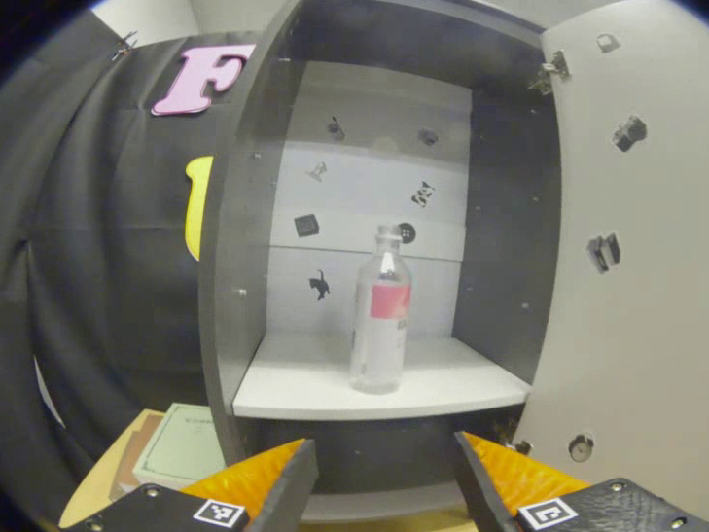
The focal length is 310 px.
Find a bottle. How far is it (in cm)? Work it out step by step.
Location: (384, 277)
Endpoints: (356, 306), (406, 312)
Size in pixels = √((406 − 356)² + (312 − 306)²) = 50 px
Actual size ≈ 5.4 cm
Depth = focal length × actual size ÷ size in pixels = 310 × 5.4 ÷ 50 = 33.5 cm
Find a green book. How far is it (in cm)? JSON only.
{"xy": [181, 457], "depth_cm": 37.0}
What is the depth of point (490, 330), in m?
0.484
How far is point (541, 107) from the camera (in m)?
0.342
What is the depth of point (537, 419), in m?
0.332
